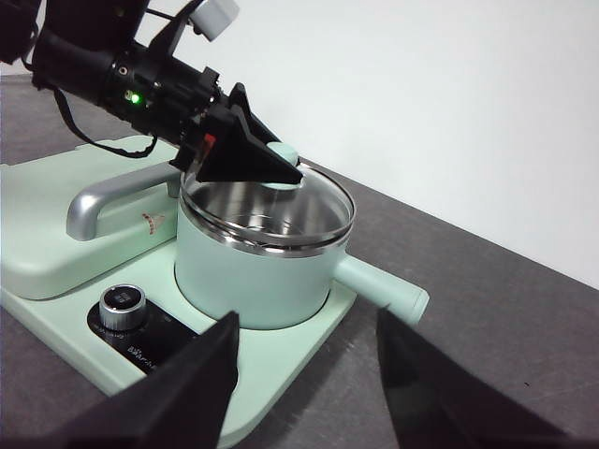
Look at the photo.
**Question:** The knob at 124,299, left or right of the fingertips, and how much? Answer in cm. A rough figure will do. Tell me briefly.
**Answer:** Roughly 14 cm left for the knob at 124,299.

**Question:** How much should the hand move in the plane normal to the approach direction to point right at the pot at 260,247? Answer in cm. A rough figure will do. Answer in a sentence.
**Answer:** Move 4 cm left and 6 cm down.

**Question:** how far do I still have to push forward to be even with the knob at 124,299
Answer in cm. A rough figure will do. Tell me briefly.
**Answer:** Close to 18 cm.

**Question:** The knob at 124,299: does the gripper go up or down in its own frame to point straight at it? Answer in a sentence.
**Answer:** You'd move down.

